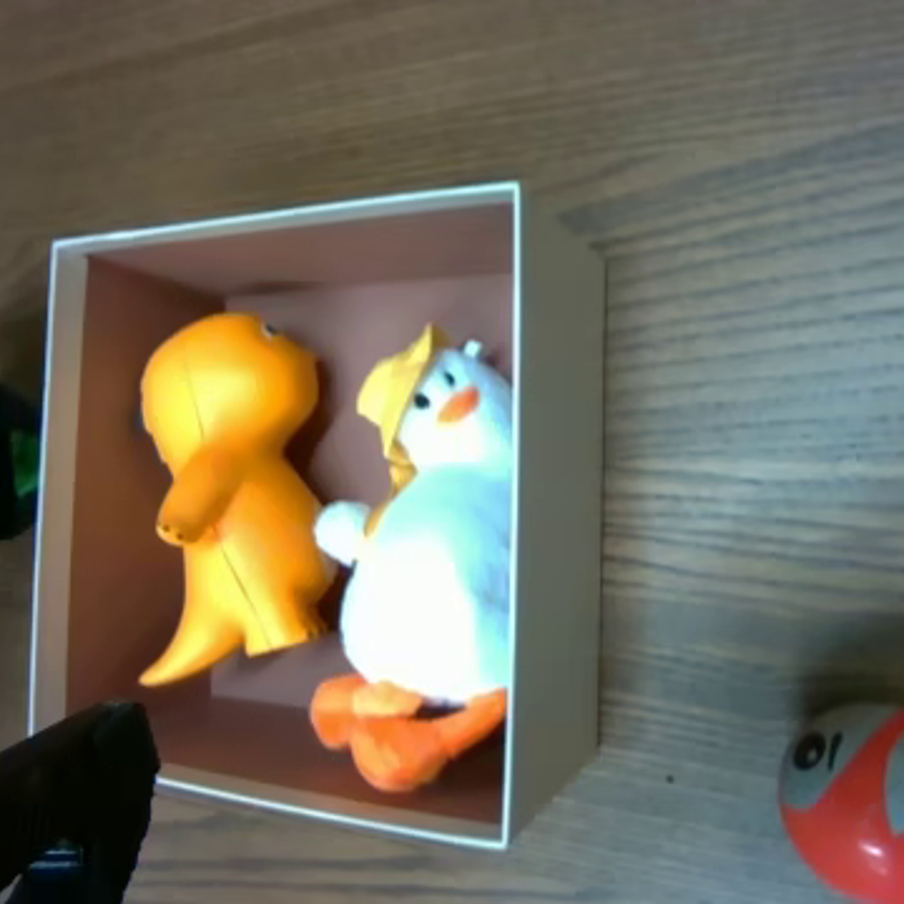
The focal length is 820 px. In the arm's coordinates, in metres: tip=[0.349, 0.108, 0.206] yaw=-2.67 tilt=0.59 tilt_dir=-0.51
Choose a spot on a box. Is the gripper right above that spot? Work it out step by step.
Box: at (365, 267)
Going straight down, the gripper lands at: (732, 575)
Gap right in the picture ≈ -0.141 m
Gap up in the picture ≈ 0.119 m
Picture right, in the arm's axes = (cos(yaw), sin(yaw)) = (cos(-2.67), sin(-2.67)) = (-0.891, -0.454)
Picture up, in the arm's axes = (-sin(yaw), cos(yaw)) = (0.454, -0.891)
Move = gap right * picture right + gap up * picture up = -0.141 * (-0.891, -0.454) + 0.119 * (0.454, -0.891) = (0.180, -0.042) m
Goal = tip + move = (0.349, 0.108) + (0.180, -0.042) = (0.529, 0.066) m
Distance to move = sqrt(0.180^2 + (-0.042)^2) = 0.185 m
Lined up (within 0.02 m)? 0.185 >= 0.02, so no
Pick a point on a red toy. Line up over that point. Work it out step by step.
Red toy: at (855, 762)
Going straight down, the gripper lands at: (732, 575)
Gap right in the picture ≈ 0.039 m
Gap up in the picture ≈ -0.046 m
Picture right, in the arm's axes = (cos(yaw), sin(yaw)) = (cos(-2.67), sin(-2.67)) = (-0.891, -0.454)
Picture up, in the arm's axes = (-sin(yaw), cos(yaw)) = (0.454, -0.891)
Move = gap right * picture right + gap up * picture up = 0.039 * (-0.891, -0.454) + (-0.046) * (0.454, -0.891) = (-0.056, 0.023) m
Goal = tip + move = (0.349, 0.108) + (-0.056, 0.023) = (0.293, 0.131) m
Distance to move = sqrt((-0.056)^2 + 0.023^2) = 0.061 m
Lined up already (within 0.02 m)? 0.061 >= 0.02, so no
